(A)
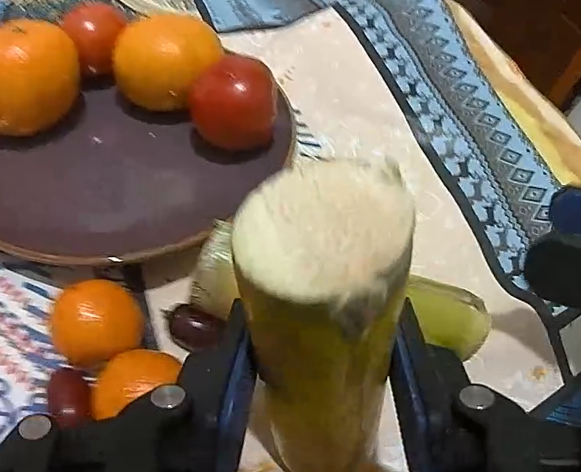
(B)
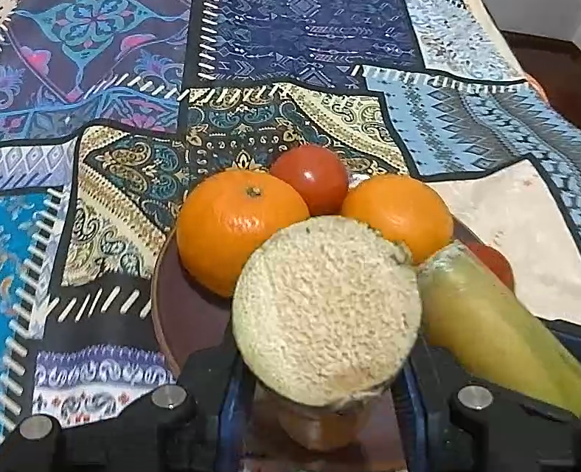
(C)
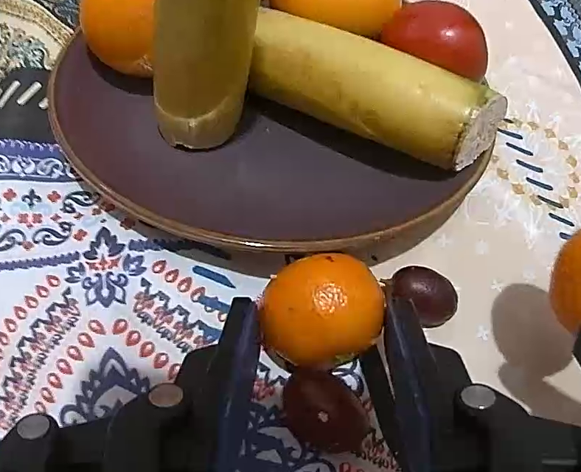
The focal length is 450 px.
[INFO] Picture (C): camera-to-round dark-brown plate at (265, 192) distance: 16.1 cm
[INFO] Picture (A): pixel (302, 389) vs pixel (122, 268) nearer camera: pixel (302, 389)
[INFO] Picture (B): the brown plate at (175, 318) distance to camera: 20.8 cm
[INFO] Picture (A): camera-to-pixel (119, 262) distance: 16.2 cm
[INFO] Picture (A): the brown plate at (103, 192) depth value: 20.4 cm
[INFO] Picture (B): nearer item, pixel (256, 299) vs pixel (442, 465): pixel (442, 465)
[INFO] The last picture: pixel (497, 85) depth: 21.3 cm
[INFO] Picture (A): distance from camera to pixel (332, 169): 8.7 cm
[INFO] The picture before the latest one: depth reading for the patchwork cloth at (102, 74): 32.0 cm
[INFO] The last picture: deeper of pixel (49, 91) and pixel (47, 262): pixel (49, 91)
